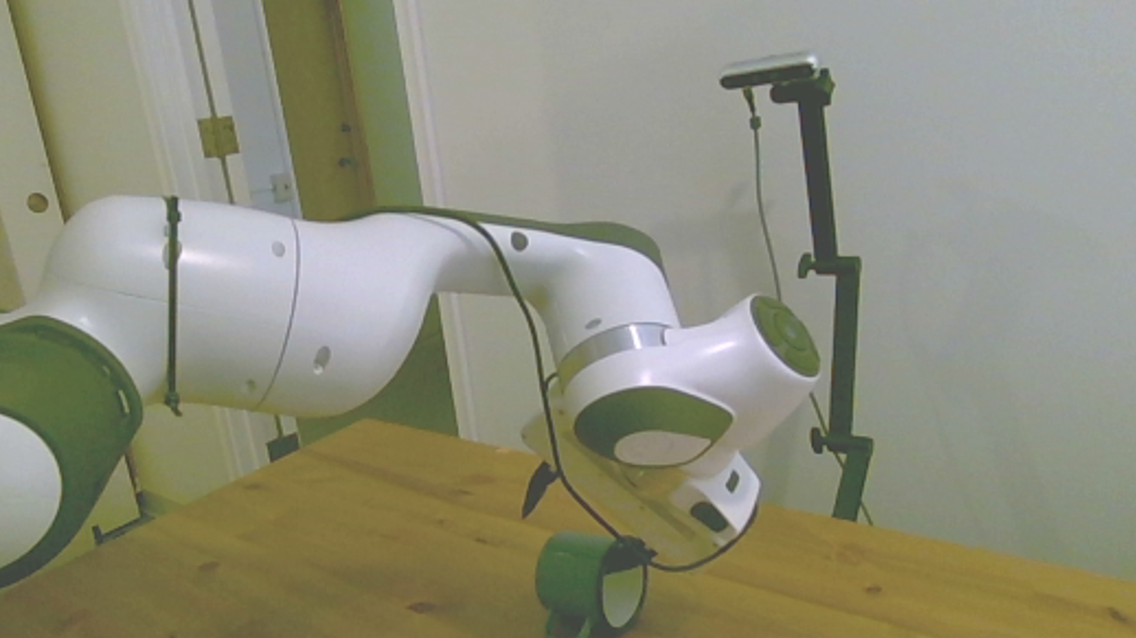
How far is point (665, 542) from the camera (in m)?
0.734
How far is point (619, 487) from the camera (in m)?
0.729
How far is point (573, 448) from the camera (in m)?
0.734
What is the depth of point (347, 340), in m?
0.437
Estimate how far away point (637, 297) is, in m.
0.589
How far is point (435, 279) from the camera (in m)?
0.510
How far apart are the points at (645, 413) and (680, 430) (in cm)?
2.8
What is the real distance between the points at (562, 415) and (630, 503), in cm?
9.7
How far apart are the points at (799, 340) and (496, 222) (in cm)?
21.9
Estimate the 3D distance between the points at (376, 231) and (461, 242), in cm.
7.5
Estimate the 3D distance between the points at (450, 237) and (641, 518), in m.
0.332
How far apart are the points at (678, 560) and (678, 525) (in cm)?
3.9
